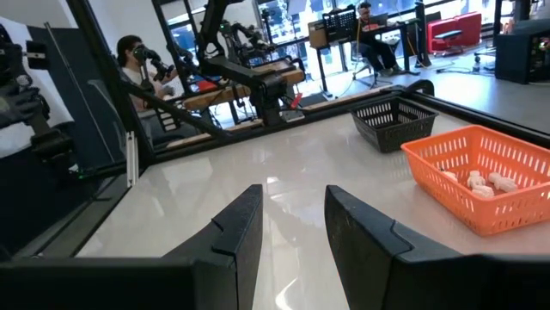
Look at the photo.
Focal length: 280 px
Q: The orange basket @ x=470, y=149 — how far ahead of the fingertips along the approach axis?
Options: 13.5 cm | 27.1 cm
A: 27.1 cm
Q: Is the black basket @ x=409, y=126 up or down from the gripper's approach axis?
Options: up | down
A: down
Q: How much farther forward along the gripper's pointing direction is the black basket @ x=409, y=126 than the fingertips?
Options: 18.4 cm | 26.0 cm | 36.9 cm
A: 36.9 cm
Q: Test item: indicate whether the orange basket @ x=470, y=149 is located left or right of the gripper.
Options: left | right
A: right
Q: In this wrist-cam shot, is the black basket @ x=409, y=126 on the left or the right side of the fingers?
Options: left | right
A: right
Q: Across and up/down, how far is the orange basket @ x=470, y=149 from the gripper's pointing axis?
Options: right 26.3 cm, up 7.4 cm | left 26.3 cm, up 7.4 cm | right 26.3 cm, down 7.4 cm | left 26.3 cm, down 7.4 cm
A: right 26.3 cm, down 7.4 cm
